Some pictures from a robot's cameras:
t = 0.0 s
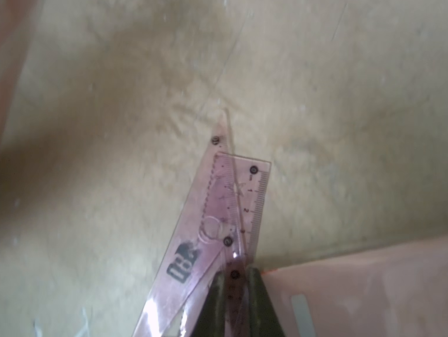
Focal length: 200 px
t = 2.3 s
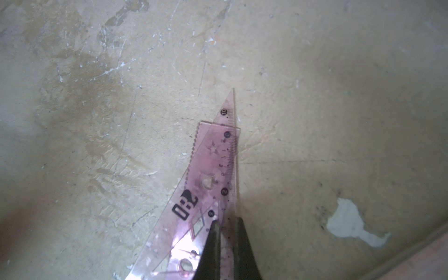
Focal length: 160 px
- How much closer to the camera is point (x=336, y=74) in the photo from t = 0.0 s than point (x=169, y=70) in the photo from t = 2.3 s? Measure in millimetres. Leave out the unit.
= 22
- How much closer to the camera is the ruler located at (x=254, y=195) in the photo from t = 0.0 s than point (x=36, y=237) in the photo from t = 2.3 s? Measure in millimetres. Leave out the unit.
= 29
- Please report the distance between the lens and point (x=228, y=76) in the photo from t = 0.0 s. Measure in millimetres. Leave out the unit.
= 109
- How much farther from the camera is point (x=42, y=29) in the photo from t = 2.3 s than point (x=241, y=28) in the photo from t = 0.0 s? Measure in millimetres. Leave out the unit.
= 41
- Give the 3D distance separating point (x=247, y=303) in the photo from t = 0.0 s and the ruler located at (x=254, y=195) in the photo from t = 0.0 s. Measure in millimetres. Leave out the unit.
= 47
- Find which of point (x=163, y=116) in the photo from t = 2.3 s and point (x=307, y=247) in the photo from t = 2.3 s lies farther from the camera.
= point (x=163, y=116) in the photo from t = 2.3 s
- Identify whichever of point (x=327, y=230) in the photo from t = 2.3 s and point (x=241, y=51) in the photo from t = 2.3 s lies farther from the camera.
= point (x=241, y=51) in the photo from t = 2.3 s
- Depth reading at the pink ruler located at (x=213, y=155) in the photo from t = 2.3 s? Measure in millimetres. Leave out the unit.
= 108
